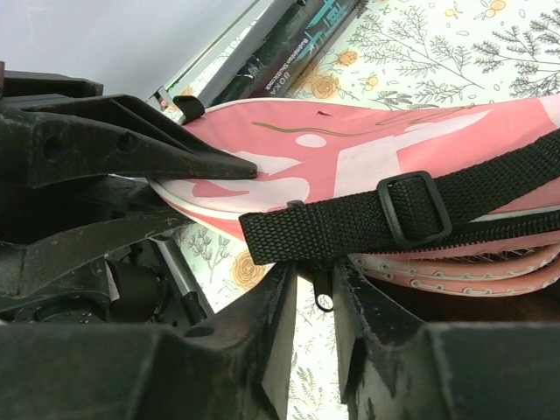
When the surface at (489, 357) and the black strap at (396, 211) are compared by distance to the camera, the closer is the surface at (489, 357).
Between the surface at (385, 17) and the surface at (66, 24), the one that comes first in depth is the surface at (385, 17).
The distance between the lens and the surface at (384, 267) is 15.4 cm.
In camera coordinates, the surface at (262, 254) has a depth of 12.9 cm.
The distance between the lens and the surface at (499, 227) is 12.0 cm.
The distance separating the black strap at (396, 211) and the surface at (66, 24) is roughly 51.6 cm.
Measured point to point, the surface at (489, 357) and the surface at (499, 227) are 10.6 cm apart.
